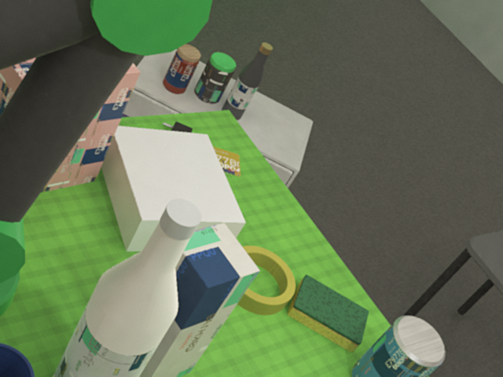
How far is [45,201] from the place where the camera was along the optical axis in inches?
37.21

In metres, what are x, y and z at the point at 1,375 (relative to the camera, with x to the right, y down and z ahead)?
(-0.239, 0.179, 0.699)

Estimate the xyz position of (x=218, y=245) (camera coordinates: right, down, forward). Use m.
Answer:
(-0.034, 0.057, 0.735)

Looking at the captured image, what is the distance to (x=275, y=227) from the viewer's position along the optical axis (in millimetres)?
1105

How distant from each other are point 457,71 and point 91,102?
3.78 meters

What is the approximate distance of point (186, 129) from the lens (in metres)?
1.14

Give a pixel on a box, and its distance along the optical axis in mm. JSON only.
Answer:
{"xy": [202, 298], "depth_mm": 701}

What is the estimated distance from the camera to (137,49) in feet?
1.89

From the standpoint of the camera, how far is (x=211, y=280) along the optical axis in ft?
2.29

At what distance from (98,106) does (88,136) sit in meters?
0.29

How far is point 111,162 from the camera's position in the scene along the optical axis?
39.45 inches

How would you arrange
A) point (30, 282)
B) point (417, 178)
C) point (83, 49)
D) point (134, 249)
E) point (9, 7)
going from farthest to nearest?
point (417, 178), point (134, 249), point (30, 282), point (83, 49), point (9, 7)

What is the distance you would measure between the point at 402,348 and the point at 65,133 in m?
0.48

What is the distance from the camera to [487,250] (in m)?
2.09

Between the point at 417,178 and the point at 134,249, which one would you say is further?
the point at 417,178

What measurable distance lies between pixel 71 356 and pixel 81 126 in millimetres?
218

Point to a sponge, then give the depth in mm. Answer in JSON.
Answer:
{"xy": [328, 313], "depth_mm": 987}

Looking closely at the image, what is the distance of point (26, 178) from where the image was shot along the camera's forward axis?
0.67m

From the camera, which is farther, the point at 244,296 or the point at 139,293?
the point at 244,296
